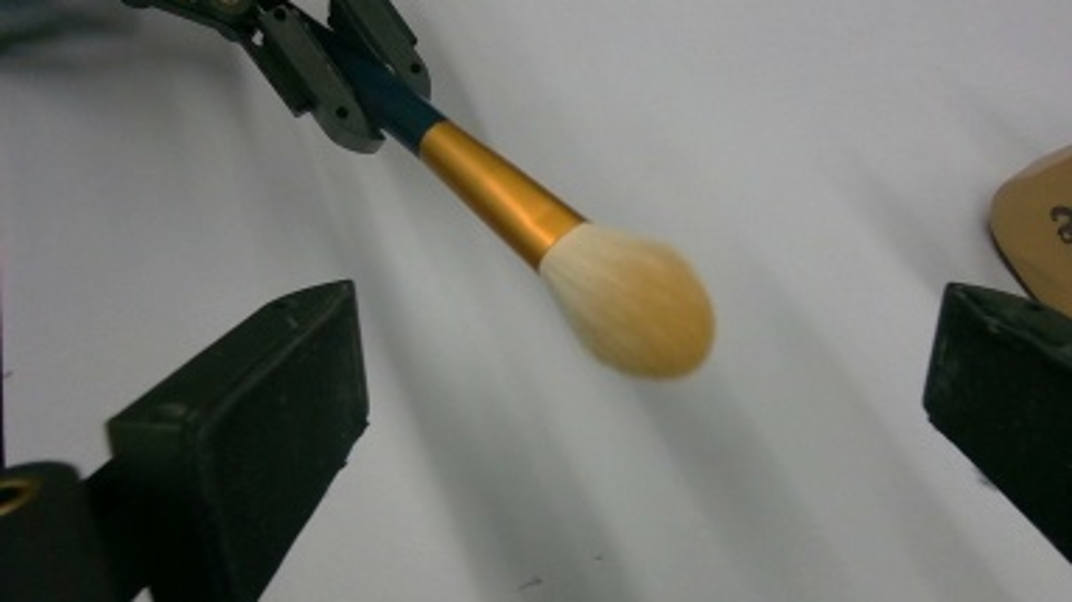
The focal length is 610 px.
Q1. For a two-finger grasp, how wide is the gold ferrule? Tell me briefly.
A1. Best guess: 0.5 inches.

